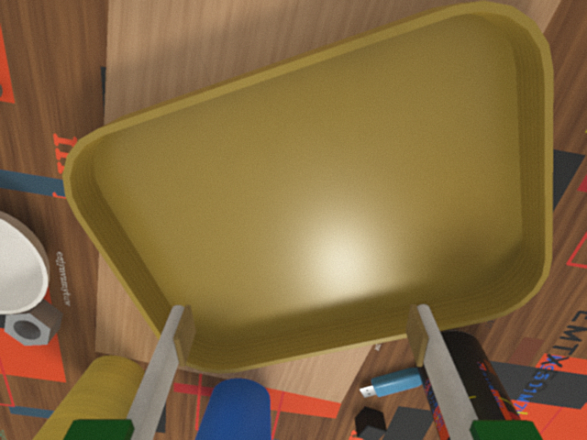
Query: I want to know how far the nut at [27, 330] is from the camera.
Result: 0.293 m
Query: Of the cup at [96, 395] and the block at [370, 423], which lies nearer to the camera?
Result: the cup
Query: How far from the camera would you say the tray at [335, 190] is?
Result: 0.236 m
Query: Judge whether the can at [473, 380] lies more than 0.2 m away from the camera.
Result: yes
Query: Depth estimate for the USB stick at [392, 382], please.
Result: 0.312 m
